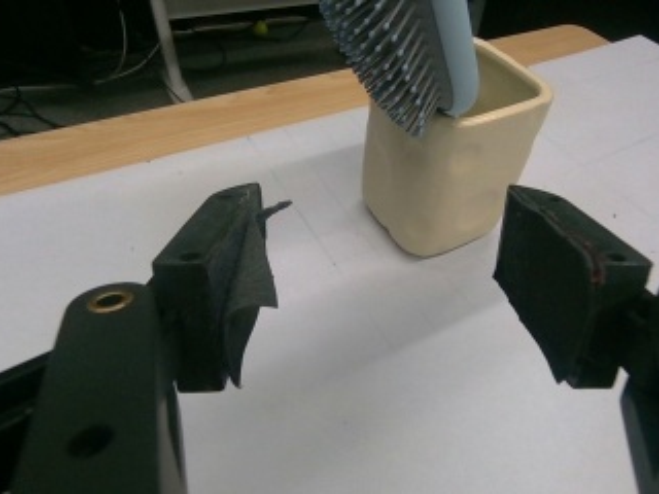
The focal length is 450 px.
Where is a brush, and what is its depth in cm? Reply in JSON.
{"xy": [404, 38], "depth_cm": 16.1}
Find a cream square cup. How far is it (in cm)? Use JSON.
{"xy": [441, 175], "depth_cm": 23.7}
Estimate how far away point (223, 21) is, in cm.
188.7
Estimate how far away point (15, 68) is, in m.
1.452
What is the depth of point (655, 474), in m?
0.066
